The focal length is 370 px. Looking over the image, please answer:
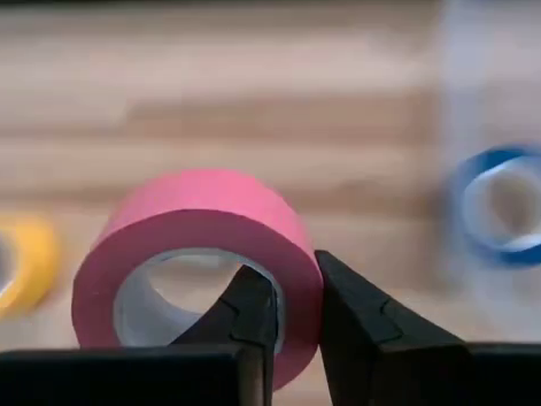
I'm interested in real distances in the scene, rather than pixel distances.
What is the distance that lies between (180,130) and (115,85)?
5.8cm

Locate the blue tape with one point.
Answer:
(514, 206)

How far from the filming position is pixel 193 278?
0.746 feet

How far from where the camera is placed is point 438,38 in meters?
0.232

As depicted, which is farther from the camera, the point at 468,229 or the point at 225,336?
the point at 468,229

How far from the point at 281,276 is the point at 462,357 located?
4.8cm

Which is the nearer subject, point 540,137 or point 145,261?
point 145,261

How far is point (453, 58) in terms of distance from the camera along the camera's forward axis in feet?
0.755

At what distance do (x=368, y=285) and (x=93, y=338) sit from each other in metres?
0.066

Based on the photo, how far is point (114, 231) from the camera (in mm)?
79

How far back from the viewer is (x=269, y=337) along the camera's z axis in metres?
0.072

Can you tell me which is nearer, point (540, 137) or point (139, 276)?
point (139, 276)

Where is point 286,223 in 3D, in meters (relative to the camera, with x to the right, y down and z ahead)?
(0.004, 0.005, 0.089)

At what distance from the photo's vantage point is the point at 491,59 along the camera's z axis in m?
0.228

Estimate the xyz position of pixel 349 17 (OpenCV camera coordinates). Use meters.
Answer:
(0.051, -0.119, 0.240)

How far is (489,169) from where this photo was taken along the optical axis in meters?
0.188

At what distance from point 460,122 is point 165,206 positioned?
20.5 cm

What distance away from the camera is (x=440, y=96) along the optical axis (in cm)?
22.8
